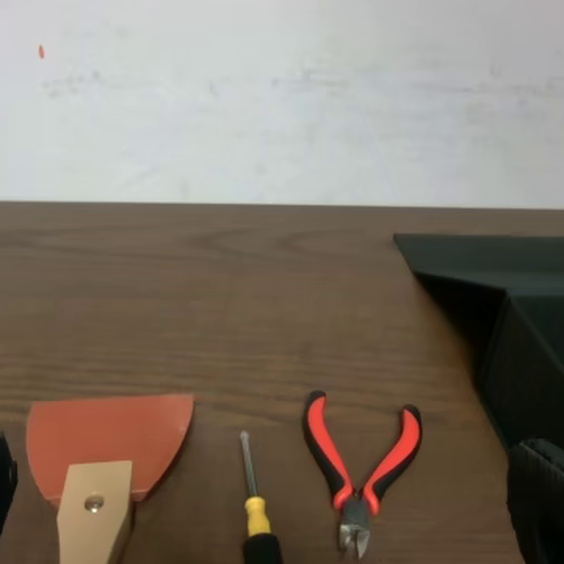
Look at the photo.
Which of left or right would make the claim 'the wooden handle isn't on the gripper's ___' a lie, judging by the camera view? left
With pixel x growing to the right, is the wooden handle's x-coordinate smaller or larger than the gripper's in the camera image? smaller
